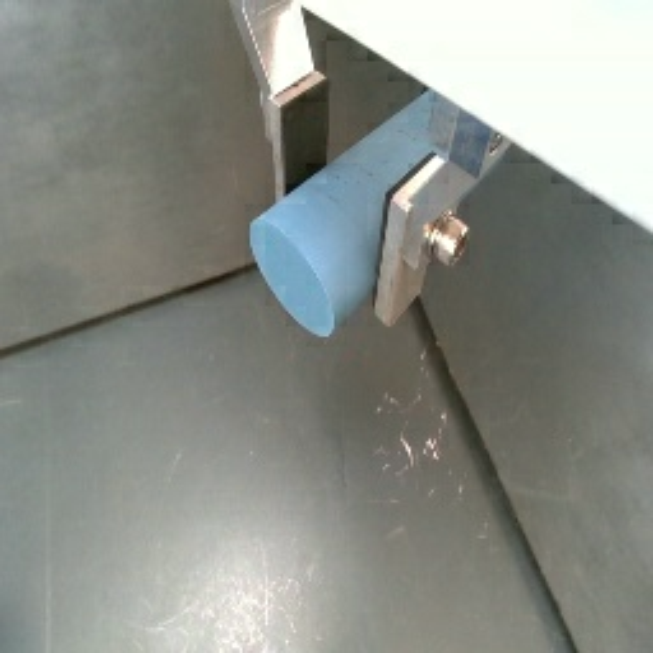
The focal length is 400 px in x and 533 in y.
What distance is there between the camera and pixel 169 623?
0.21 meters

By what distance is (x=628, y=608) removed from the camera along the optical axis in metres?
0.18

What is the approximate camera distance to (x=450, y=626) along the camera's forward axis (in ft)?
0.68

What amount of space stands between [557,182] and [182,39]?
23.5 centimetres

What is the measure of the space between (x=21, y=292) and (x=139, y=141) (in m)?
0.11

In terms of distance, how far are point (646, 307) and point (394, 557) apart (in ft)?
0.52

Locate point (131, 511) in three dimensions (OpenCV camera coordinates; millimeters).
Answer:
(-108, 79, 229)

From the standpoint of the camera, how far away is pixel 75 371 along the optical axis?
0.870 feet

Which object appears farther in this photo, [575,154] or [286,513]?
[286,513]

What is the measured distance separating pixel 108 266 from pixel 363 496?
201 mm

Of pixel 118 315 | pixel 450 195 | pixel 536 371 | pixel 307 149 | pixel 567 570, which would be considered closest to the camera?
pixel 450 195

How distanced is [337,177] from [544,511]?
0.17 m

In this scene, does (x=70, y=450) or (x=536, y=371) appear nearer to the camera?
(x=536, y=371)

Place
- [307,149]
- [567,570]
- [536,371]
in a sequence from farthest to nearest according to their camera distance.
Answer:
[536,371], [567,570], [307,149]

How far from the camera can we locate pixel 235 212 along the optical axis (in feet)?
0.92

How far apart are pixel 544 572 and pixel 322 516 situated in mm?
117

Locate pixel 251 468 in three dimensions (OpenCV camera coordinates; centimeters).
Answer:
(-4.0, 6.2, 23.9)

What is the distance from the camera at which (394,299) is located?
12.9 cm

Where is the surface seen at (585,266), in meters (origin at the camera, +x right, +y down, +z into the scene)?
(0.141, -0.025, 0.209)

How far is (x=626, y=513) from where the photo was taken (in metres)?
0.19

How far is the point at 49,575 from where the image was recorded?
0.22m

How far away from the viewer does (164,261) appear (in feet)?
0.91

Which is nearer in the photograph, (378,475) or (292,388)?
(378,475)
